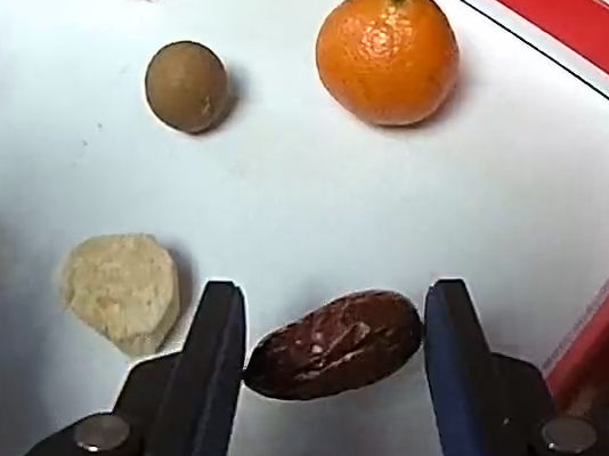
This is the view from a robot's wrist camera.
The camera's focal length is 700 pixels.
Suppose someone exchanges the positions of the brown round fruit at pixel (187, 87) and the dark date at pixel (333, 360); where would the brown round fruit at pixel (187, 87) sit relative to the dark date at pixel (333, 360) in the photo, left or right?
Right.
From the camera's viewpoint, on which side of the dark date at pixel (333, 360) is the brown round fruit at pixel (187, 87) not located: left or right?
Right.
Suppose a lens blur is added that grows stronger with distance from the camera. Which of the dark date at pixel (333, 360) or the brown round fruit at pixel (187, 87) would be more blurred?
The brown round fruit.
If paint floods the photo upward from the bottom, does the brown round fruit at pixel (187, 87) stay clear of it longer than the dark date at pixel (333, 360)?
Yes.
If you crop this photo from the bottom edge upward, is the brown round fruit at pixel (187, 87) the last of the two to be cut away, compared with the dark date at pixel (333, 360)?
Yes.
